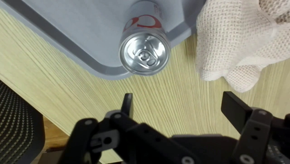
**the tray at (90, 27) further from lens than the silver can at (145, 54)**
Yes.

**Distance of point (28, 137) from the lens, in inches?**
24.5 in.

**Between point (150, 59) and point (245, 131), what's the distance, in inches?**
4.4 in.

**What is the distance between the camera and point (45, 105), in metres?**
0.387 m.

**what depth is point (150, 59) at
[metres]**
0.176 m.

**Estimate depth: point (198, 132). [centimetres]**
47.4 cm.

